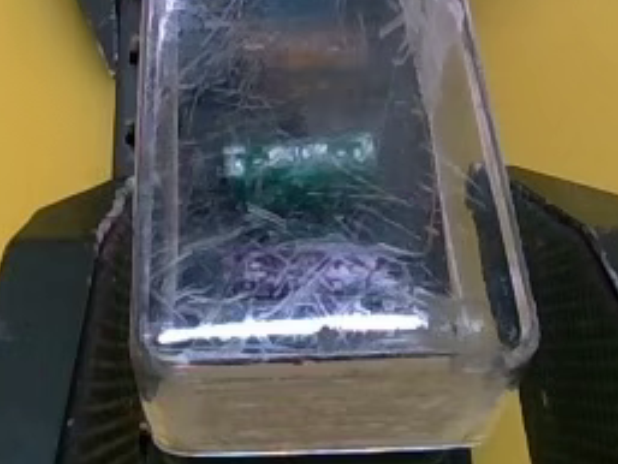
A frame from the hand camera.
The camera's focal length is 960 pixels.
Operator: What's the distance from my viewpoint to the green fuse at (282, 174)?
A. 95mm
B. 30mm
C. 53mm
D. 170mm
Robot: A. 95mm
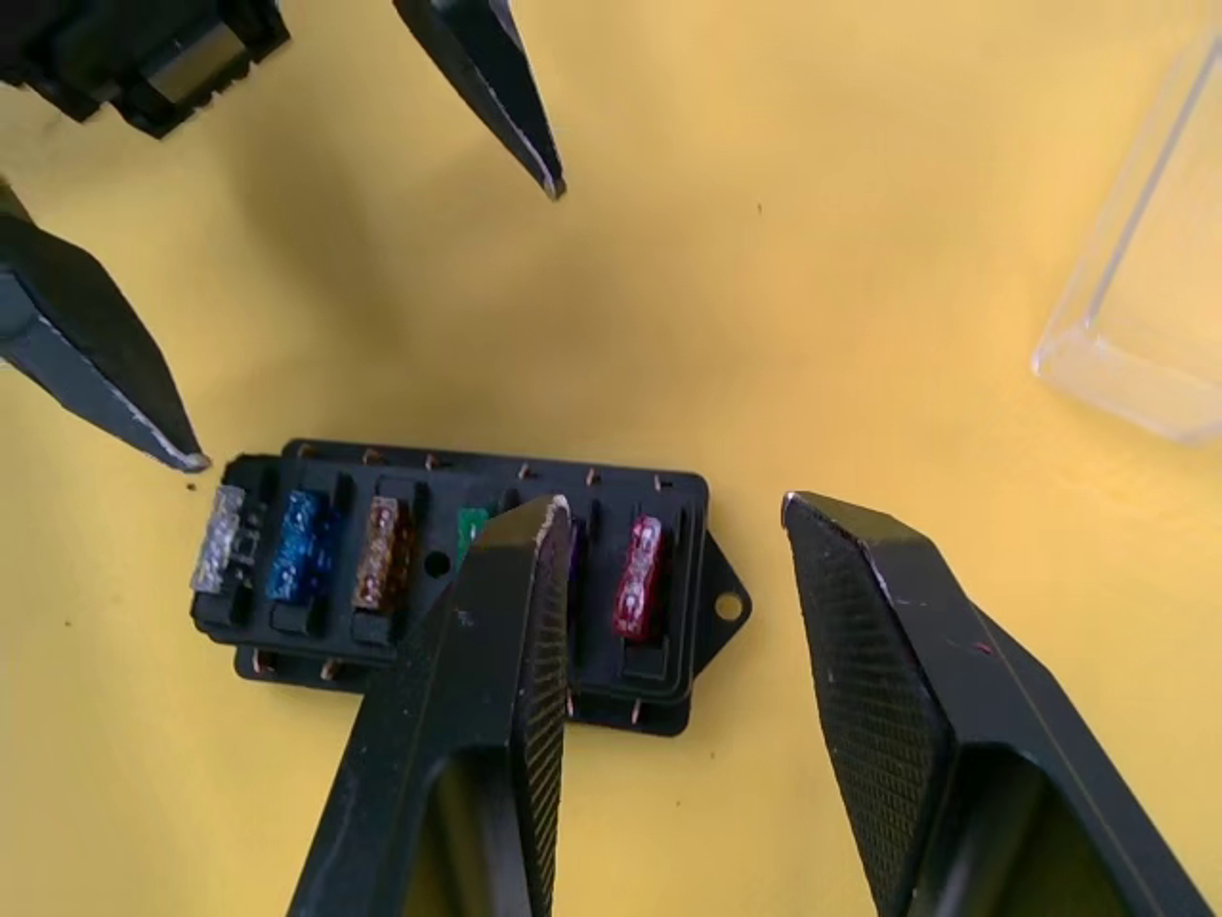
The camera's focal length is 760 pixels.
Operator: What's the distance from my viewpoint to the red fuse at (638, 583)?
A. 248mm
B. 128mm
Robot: B. 128mm
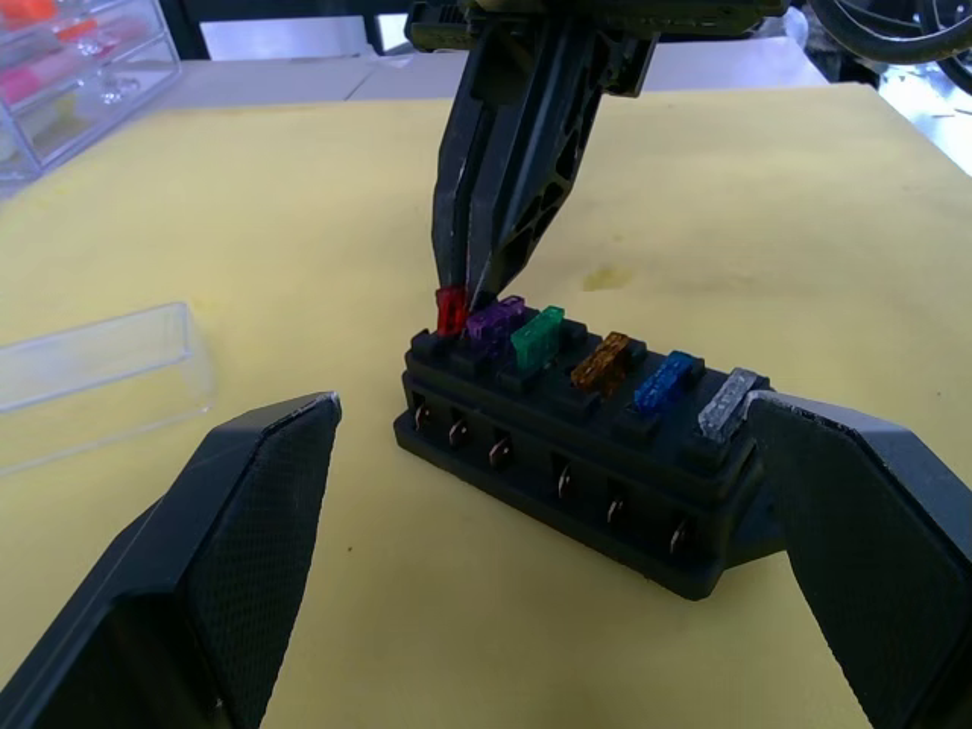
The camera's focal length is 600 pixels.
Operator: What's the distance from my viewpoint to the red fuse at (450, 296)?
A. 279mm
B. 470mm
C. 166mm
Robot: C. 166mm
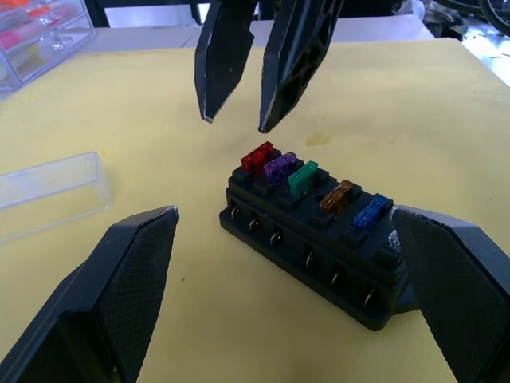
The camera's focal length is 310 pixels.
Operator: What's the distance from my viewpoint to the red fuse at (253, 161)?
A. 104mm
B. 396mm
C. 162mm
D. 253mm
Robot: C. 162mm
